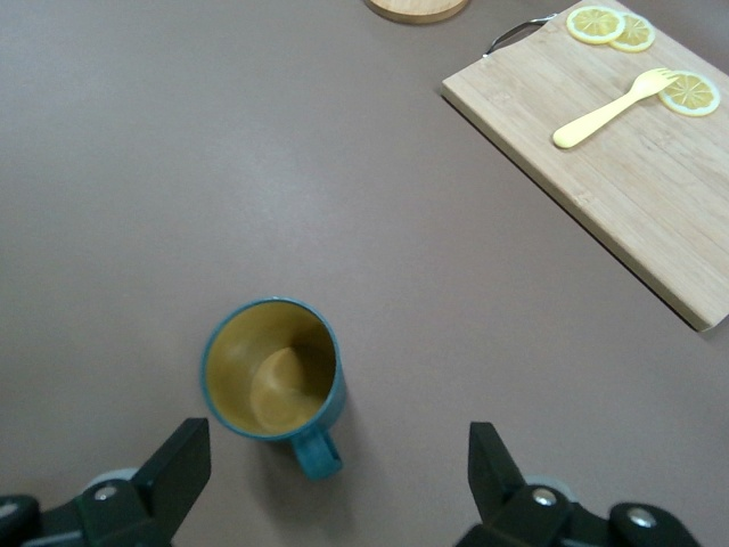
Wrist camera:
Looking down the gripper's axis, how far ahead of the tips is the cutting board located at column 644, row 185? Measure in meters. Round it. Around 0.24 m to go.
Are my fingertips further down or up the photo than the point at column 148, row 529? In the photo, the fingertips appear further up.
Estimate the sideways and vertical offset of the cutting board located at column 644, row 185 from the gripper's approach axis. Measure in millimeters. To line the gripper up with the cutting board located at column 644, row 185 in its own frame, it should move 260 mm right and 126 mm up.
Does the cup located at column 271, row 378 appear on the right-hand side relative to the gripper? nope
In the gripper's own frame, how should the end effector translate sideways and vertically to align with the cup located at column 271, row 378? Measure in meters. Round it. Aligning the claw with the cup located at column 271, row 378 in the end effector's frame takes 0.07 m left and 0.03 m down.
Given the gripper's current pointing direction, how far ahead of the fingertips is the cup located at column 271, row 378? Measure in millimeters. Looks like 179 mm.
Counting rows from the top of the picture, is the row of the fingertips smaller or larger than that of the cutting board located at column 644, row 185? The row number is larger for the fingertips.
